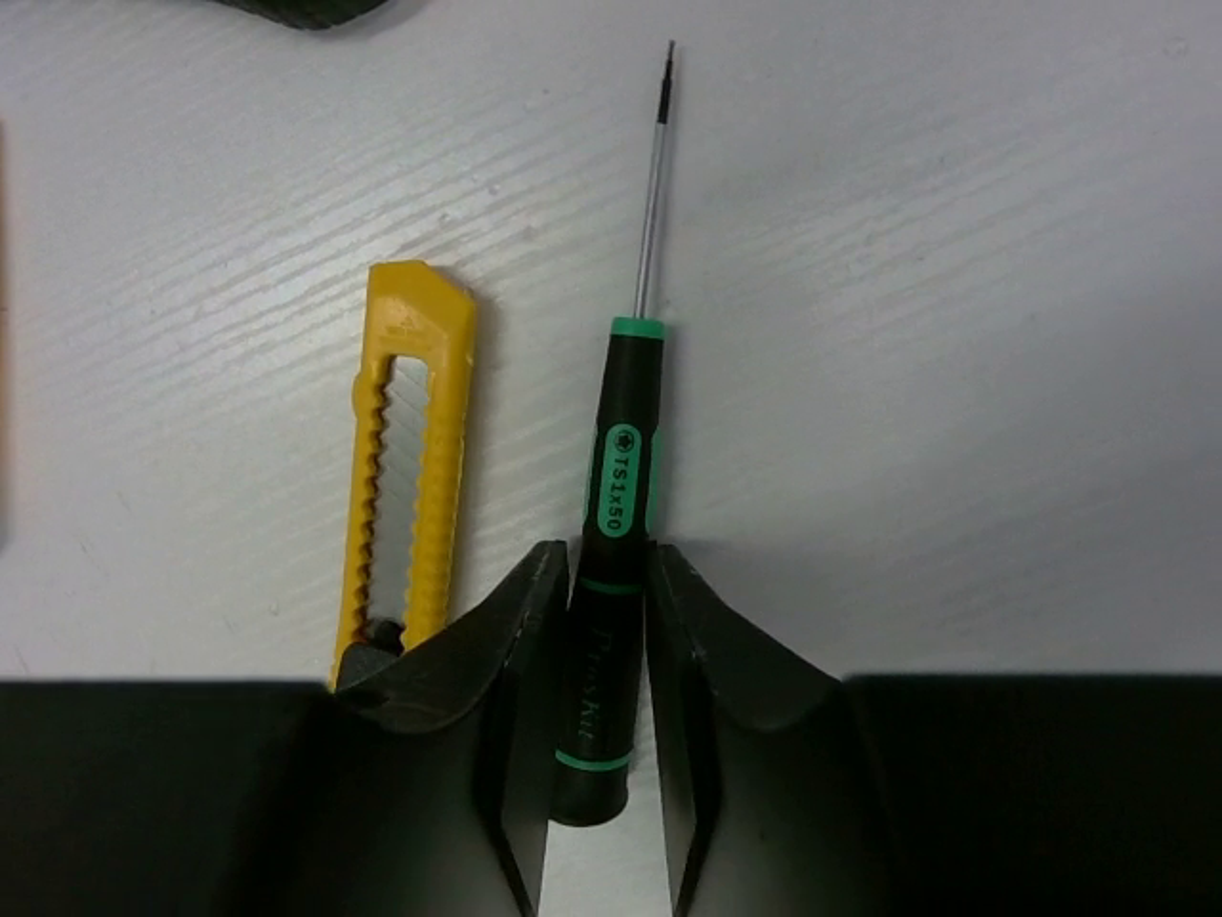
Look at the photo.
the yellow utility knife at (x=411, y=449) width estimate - 2.2cm
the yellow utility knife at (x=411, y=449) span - 7.8cm
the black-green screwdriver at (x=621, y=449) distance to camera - 13.6cm
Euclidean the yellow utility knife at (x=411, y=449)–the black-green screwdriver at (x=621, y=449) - 4.4cm
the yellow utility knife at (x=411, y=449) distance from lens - 15.1cm
